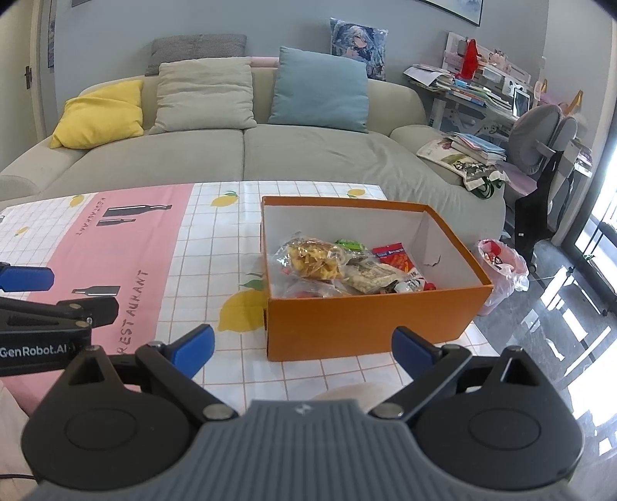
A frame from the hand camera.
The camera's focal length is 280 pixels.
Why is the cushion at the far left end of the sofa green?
It's yellow, not green.

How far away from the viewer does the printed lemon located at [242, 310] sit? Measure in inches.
16.0

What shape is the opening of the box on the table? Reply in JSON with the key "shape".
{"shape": "rectangular"}

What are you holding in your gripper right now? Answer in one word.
Nothing

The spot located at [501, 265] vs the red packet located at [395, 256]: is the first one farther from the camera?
Yes.

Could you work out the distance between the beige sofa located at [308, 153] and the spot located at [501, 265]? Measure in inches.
31.9

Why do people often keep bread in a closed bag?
A closed bag slows the bread from drying out and going stale.

